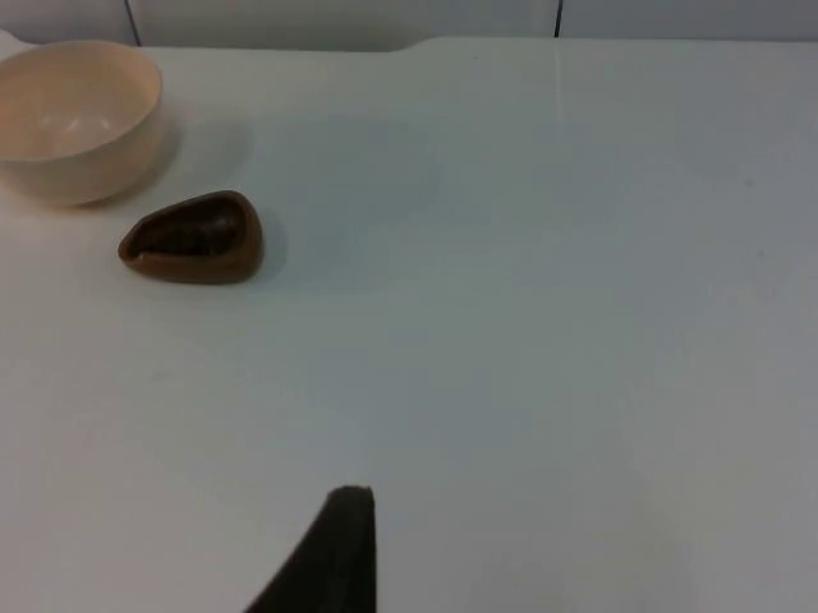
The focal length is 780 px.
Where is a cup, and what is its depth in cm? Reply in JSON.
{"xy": [193, 239], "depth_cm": 53.4}
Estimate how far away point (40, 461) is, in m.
0.446
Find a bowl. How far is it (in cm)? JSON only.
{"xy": [70, 114], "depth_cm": 62.6}
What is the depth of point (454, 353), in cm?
49.0
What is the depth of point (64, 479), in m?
0.438
